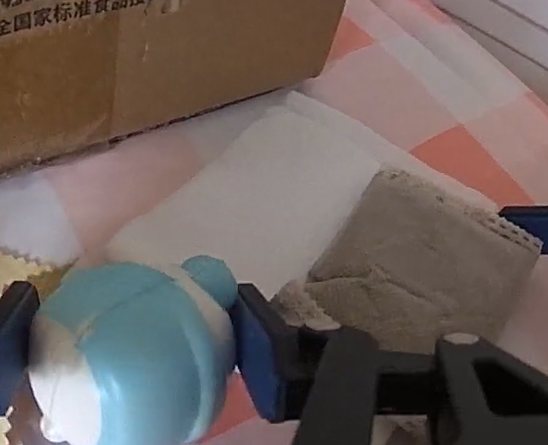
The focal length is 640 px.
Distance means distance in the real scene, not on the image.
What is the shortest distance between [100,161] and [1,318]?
108 millimetres

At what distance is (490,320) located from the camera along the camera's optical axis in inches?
7.60

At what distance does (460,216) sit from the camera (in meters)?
0.206

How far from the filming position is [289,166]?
228 mm

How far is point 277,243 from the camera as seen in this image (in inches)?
8.13

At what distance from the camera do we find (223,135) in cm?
23.2

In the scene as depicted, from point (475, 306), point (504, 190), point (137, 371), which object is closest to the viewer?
point (137, 371)

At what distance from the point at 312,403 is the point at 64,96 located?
0.131m

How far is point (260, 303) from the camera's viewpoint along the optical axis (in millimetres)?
135

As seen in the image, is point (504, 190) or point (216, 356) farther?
point (504, 190)

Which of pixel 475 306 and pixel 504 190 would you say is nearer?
pixel 475 306

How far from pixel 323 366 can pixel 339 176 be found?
0.454 feet

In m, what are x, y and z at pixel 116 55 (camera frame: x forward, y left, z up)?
(0.179, 0.046, 0.049)

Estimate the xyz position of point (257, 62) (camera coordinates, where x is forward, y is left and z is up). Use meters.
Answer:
(0.224, 0.005, 0.057)

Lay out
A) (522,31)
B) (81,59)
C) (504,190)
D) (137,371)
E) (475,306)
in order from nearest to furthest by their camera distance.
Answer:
(137,371) → (81,59) → (475,306) → (504,190) → (522,31)

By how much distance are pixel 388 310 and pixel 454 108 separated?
0.130 metres

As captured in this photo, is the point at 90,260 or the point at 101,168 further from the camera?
the point at 101,168

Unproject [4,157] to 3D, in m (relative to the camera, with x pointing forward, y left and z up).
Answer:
(0.182, 0.083, 0.019)

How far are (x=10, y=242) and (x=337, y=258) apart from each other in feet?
0.325

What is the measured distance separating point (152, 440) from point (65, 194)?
104 mm

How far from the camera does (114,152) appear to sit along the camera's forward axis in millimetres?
215

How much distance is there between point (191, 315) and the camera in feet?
0.410

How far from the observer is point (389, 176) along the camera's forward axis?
0.218 m
